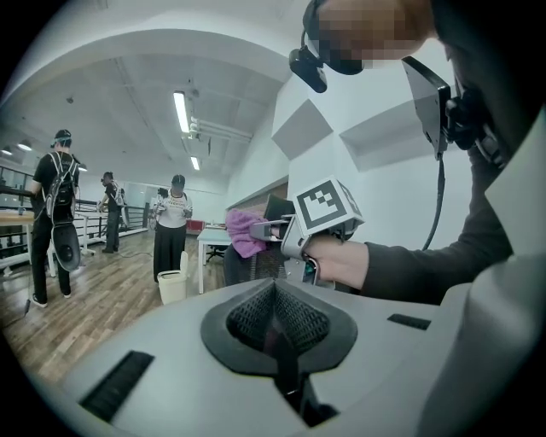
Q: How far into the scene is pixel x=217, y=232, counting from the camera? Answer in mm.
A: 2174 millimetres
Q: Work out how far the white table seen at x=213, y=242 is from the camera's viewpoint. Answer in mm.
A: 1498 millimetres
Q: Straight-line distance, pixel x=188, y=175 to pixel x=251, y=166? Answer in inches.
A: 154.6 inches
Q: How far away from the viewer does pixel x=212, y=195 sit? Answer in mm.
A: 4954 millimetres
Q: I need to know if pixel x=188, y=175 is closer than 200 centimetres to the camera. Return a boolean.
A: false
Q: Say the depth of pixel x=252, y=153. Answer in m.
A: 2.294 metres
